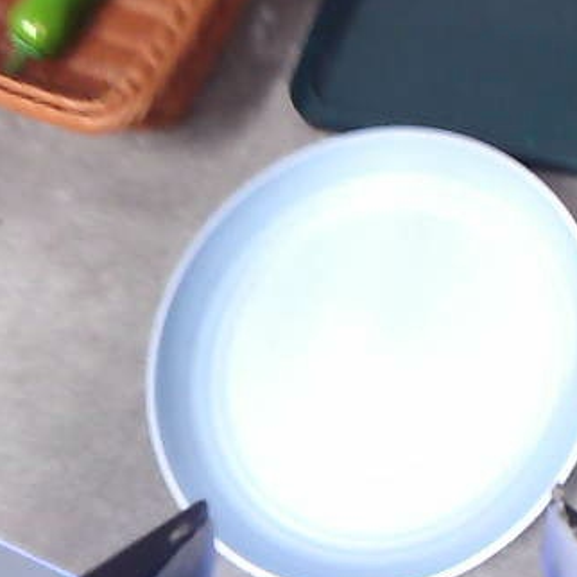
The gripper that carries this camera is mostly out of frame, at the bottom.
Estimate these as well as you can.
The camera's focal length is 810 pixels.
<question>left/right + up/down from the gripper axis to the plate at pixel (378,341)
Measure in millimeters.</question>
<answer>left by 1, down by 47</answer>
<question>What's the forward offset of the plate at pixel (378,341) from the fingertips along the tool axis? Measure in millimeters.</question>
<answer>233</answer>
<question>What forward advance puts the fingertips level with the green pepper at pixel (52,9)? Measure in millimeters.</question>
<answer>374</answer>
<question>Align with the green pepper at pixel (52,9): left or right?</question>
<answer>left</answer>
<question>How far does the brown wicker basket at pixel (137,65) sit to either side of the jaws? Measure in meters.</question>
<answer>left by 0.11</answer>
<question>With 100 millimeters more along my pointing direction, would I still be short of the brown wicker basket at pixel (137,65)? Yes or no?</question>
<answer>yes</answer>
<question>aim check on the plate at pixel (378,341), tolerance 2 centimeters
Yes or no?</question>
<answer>no</answer>
